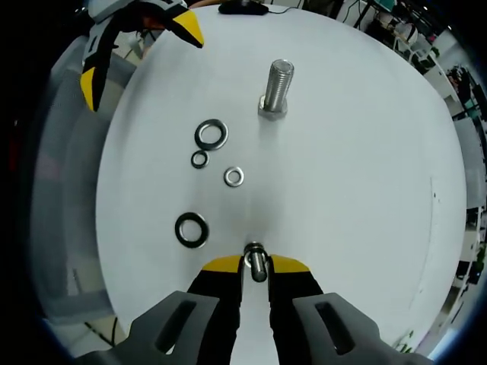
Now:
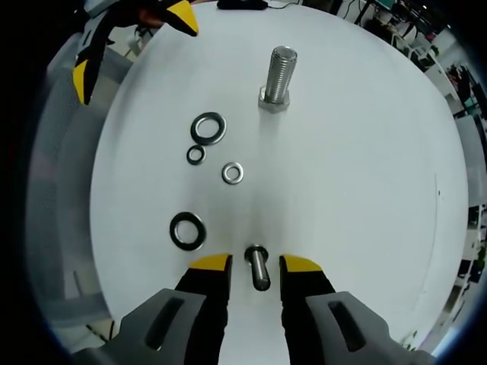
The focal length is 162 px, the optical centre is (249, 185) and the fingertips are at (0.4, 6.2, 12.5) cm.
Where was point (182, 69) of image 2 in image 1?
[185, 76]
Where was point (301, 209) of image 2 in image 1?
[297, 211]
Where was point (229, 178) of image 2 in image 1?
[230, 181]
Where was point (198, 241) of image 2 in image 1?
[202, 239]
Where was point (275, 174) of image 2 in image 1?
[274, 178]
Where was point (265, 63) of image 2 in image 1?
[265, 71]
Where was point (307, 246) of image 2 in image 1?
[303, 246]
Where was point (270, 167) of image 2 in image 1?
[269, 171]
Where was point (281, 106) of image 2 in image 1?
[280, 114]
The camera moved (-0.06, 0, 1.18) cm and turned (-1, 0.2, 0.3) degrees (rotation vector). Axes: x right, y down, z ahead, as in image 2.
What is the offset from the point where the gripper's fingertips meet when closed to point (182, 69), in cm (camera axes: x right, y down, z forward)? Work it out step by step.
Match in image 1: (185, 76)
Lens distortion: too large to triangulate
Depth ≈ 15.6 cm
Right of the camera ≈ -8.7 cm
Down from the camera ≈ -15.1 cm
From the fingertips = (right, down, depth) − fingertips = (-8.7, -15.1, 15.6) − (0.4, 6.2, 12.5) = (-9.1, -21.3, 3.1) cm
Would the fingertips close on that exact spot? no
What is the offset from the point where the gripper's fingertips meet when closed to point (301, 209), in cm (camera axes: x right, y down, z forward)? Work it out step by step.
Match in image 1: (297, 211)
Lens distortion: small
Without the rotation = (297, 211) rotated by (1, -0.2, -0.3) degrees = (296, 208)
Shift in x = 296 − 301 = -5 px, too small to triangulate
Depth ≈ 13.8 cm
Right of the camera ≈ 4.7 cm
Down from the camera ≈ 2.1 cm
From the fingertips = (right, down, depth) − fingertips = (4.7, 2.1, 13.8) − (0.4, 6.2, 12.5) = (4.3, -4.1, 1.3) cm
Would the fingertips close on that exact spot? no
